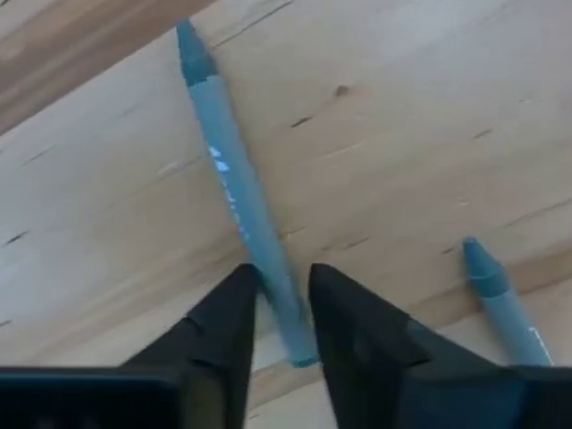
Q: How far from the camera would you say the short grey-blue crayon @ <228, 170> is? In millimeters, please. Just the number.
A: 95
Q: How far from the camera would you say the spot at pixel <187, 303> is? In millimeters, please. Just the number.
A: 109
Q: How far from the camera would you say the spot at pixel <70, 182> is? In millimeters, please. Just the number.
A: 100
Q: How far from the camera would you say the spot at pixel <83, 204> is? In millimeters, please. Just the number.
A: 101
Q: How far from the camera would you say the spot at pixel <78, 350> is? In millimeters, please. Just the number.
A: 114
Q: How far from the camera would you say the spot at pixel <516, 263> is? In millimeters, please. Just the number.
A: 105
